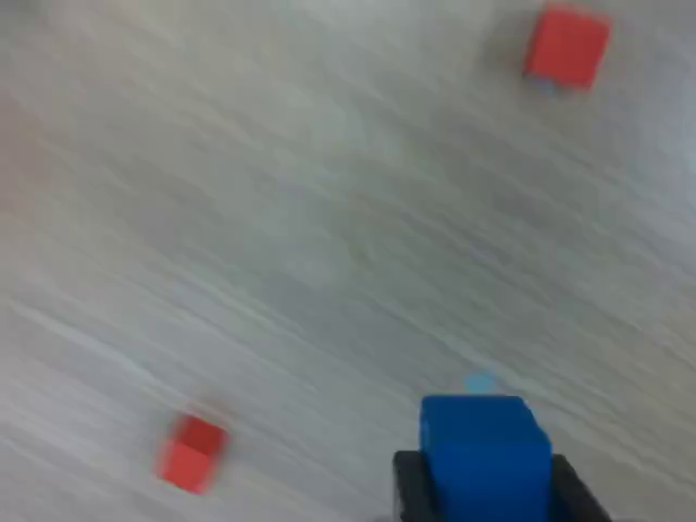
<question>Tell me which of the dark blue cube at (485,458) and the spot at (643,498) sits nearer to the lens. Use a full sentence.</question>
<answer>When the dark blue cube at (485,458) and the spot at (643,498) are compared by distance to the camera, the closer is the dark blue cube at (485,458).</answer>
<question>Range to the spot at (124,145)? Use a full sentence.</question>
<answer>The distance between the camera and the spot at (124,145) comes out to 31.7 centimetres.</answer>
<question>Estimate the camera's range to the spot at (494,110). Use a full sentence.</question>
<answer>From the lens, the spot at (494,110) is about 29.2 centimetres away.</answer>
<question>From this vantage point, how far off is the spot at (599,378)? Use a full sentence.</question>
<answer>Along the camera's viewing axis, the spot at (599,378) is 32.6 centimetres out.</answer>
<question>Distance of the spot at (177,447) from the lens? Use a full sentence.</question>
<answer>From where the picture was taken, the spot at (177,447) is about 33.8 centimetres away.</answer>
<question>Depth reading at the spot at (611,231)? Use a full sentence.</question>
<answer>The spot at (611,231) appears at a camera distance of 30.3 centimetres.</answer>
